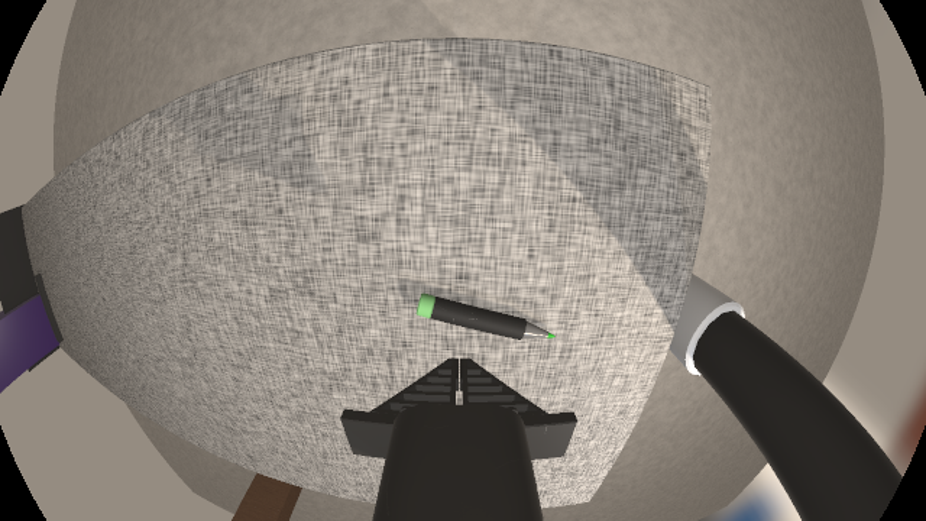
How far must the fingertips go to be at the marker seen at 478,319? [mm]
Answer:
Around 80 mm, I'd say.
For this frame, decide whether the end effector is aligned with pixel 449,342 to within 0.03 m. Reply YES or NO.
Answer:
NO
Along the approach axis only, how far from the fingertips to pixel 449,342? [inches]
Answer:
Close to 3.7 in.
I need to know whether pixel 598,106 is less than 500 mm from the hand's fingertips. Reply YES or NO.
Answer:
YES
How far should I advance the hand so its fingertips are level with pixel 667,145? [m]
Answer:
About 0.090 m along the axis.
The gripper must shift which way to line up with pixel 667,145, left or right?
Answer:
Right, as far as I can tell.
